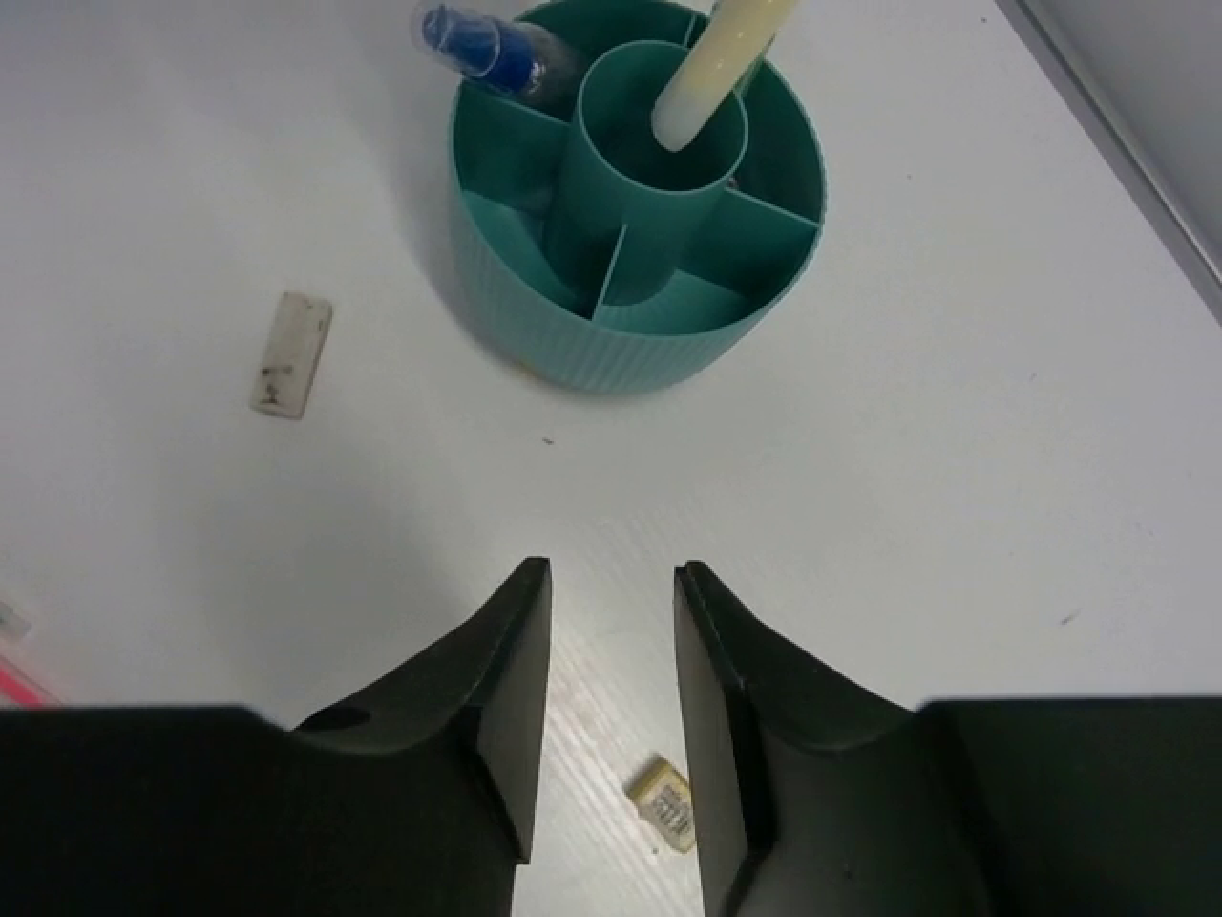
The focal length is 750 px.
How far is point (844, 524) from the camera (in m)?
0.37
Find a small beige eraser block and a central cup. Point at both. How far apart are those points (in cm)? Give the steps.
Small beige eraser block: pixel (302, 316), depth ≈ 32.8 cm
Central cup: pixel (621, 182), depth ≈ 25.5 cm
Difference across the image ≈ 14.3 cm
Depth difference = 32.8 - 25.5 = 7.3 cm
Total distance = √(difference across the image² + depth difference²) = √(14.3² + 7.3²) = 16.1 cm
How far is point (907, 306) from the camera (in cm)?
41.0
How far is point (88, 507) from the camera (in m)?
0.30
